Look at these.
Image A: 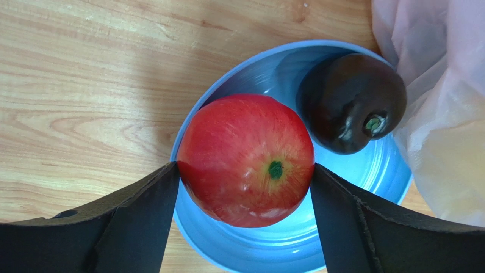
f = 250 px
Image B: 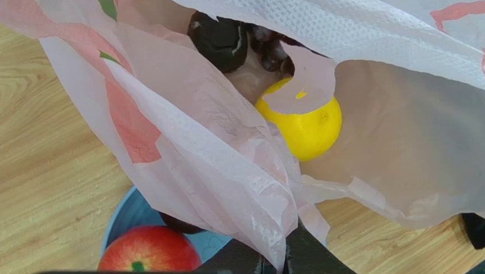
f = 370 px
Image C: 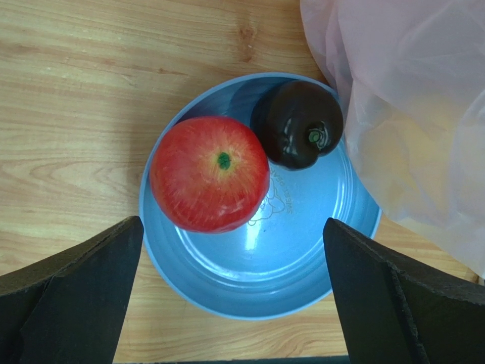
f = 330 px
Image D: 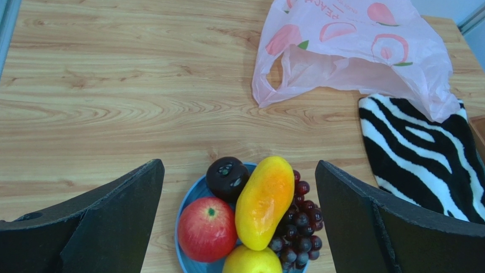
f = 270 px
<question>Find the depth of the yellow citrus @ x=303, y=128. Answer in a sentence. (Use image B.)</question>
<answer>The camera sees the yellow citrus @ x=303, y=128 at a depth of 289 millimetres.</answer>
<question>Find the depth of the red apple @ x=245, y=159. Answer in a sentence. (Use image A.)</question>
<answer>Relative to the camera, the red apple @ x=245, y=159 sits at a depth of 116 millimetres.</answer>
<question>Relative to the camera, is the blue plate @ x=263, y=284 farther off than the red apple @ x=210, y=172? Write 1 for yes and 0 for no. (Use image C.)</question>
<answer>1</answer>
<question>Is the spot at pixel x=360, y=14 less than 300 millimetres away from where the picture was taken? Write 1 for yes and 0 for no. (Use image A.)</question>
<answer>1</answer>
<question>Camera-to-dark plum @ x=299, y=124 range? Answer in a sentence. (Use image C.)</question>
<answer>The dark plum @ x=299, y=124 appears at a camera distance of 213 millimetres.</answer>
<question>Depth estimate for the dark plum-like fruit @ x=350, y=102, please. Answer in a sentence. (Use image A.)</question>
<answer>The z-distance from the camera to the dark plum-like fruit @ x=350, y=102 is 133 millimetres.</answer>
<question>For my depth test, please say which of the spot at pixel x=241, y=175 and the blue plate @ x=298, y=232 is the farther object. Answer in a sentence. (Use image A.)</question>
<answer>Looking at the spot at pixel x=241, y=175 and the blue plate @ x=298, y=232, the one further back is the blue plate @ x=298, y=232.</answer>
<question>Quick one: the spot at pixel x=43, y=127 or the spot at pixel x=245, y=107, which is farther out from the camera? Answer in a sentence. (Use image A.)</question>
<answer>Comparing how far the spot at pixel x=245, y=107 and the spot at pixel x=43, y=127 are from the camera, the farther is the spot at pixel x=43, y=127.</answer>
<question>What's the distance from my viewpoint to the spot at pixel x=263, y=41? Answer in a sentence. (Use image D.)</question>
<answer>From the look of it, the spot at pixel x=263, y=41 is 523 millimetres from the camera.</answer>
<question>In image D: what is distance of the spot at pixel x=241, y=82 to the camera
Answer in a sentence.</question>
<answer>The distance between the lens and the spot at pixel x=241, y=82 is 527 millimetres.</answer>
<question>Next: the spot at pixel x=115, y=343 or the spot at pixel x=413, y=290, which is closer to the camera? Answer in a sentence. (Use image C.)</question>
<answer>Of the spot at pixel x=115, y=343 and the spot at pixel x=413, y=290, the lower depth value goes to the spot at pixel x=413, y=290.</answer>
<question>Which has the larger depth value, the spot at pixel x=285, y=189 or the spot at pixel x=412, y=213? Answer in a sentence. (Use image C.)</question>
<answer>Of the pair the spot at pixel x=285, y=189 and the spot at pixel x=412, y=213, the one farther out is the spot at pixel x=285, y=189.</answer>
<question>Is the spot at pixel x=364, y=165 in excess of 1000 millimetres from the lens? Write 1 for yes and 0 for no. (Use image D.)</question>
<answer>0</answer>
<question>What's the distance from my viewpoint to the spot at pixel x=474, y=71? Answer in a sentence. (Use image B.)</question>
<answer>The spot at pixel x=474, y=71 has a depth from the camera of 115 millimetres.</answer>
